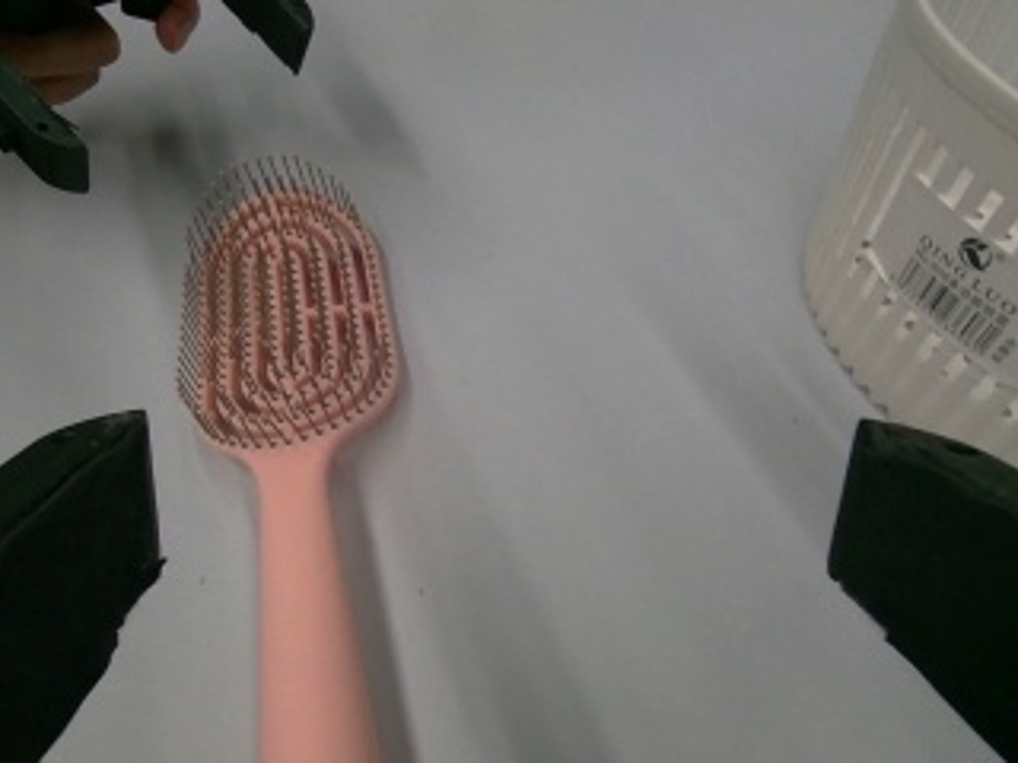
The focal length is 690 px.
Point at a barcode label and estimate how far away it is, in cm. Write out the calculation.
Pixel: (965, 319)
Edges: (902, 277), (997, 340)
Apparent span = sqrt((997 - 902)^2 + (340 - 277)^2) = 114 px
Physical span: about 2.6 cm
Distance = focal length * physical span / apparent span = 690 * 2.6 / 114 = 15.7 cm
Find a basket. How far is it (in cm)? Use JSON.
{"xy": [949, 262], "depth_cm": 16.2}
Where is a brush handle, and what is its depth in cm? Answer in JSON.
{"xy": [313, 688], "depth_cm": 16.4}
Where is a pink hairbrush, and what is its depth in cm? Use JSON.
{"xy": [291, 357], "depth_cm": 23.6}
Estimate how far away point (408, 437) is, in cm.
22.8
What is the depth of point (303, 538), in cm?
18.9
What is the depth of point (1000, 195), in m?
0.145
